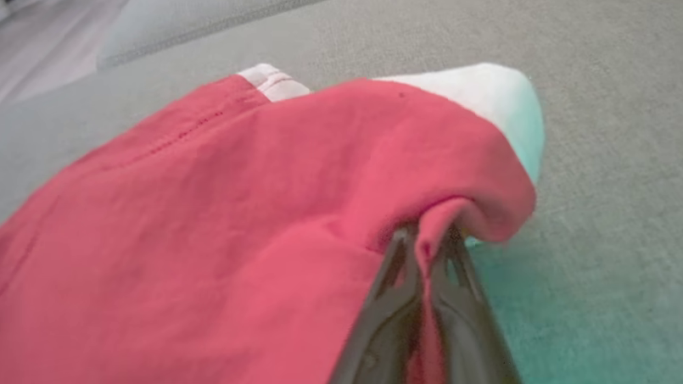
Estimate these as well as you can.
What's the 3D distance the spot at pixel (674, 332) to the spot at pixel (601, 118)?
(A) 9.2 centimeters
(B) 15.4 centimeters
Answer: (A)
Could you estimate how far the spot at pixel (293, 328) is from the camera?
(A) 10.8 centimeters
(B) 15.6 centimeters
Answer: (A)
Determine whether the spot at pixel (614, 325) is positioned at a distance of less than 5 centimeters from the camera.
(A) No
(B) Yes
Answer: (A)
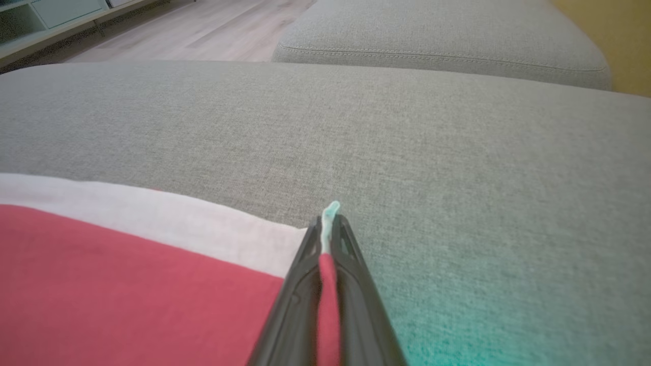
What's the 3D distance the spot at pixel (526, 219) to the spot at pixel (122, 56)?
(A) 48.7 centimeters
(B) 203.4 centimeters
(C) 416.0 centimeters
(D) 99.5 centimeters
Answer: (B)
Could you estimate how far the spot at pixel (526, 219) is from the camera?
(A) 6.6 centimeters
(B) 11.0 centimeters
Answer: (B)
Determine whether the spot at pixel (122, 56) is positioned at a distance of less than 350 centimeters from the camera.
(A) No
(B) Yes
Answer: (B)
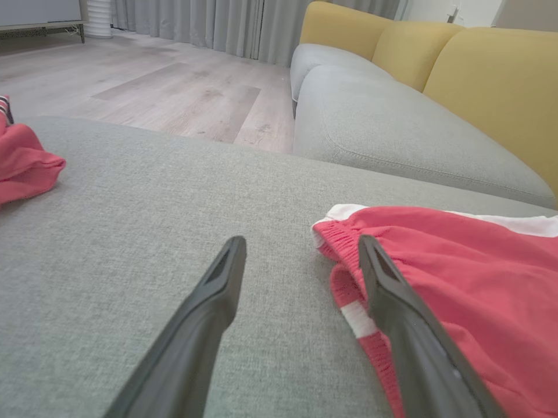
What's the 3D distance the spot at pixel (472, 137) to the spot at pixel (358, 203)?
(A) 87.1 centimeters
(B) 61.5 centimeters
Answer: (B)
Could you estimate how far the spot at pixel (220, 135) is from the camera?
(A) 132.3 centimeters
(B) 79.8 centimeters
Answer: (A)
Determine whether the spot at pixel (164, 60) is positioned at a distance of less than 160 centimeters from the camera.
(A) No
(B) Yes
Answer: (A)
